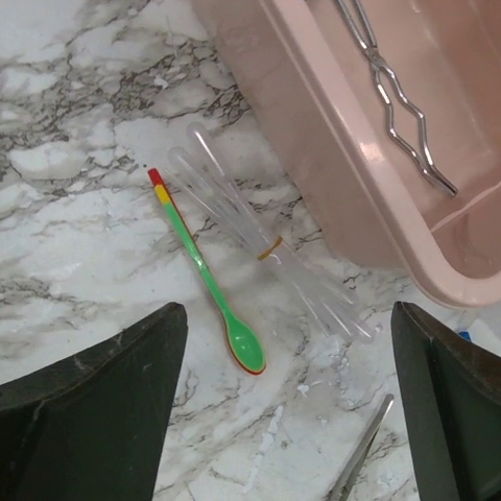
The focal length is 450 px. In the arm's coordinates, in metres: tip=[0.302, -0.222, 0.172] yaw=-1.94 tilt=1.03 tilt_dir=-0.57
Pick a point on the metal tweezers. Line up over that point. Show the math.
Metal tweezers: pixel (365, 41)
Going straight down, the gripper lands at: (226, 313)
Offset right in the image ≈ 0.098 m
Offset up in the image ≈ 0.200 m
Image right, in the arm's axes = (cos(yaw), sin(yaw)) = (cos(-1.94), sin(-1.94)) = (-0.361, -0.933)
Image up, in the arm's axes = (-sin(yaw), cos(yaw)) = (0.933, -0.361)
Move = offset right × image right + offset up × image up = 0.098 × (-0.361, -0.933) + 0.200 × (0.933, -0.361) = (0.151, -0.164) m
Goal = tip + move = (0.302, -0.222) + (0.151, -0.164) = (0.453, -0.386) m
Distance to move = √(0.151² + (-0.164)²) = 0.223 m
Lined up before moving (within 0.02 m)? 0.223 ≥ 0.02, so no
